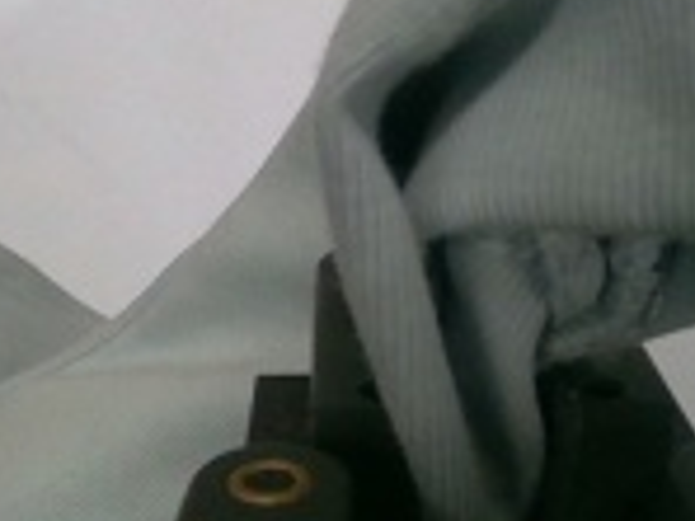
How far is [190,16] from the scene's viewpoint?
0.336m

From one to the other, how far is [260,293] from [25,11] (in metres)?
0.221

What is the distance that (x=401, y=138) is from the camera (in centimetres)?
9.0

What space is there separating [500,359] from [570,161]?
1.8 cm

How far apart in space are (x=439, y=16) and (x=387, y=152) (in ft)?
0.046

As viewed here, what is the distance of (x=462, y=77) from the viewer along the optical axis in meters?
0.088

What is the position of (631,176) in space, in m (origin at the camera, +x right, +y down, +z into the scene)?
(0.023, -0.007, 0.082)

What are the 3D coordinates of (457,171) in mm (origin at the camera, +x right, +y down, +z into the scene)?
(9, -8, 87)

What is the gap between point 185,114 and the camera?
0.333 m

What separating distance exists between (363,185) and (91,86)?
10.75 inches

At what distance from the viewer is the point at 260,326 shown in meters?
0.160

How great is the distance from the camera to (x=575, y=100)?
0.271ft

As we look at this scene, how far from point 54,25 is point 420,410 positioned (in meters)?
0.291

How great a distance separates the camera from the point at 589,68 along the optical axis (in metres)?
0.082

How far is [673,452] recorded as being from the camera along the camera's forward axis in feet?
0.257

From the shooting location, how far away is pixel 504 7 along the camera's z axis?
0.277ft

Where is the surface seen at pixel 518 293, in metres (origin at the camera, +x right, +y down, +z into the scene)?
(0.015, 0.003, 0.089)

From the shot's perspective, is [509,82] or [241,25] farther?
[241,25]
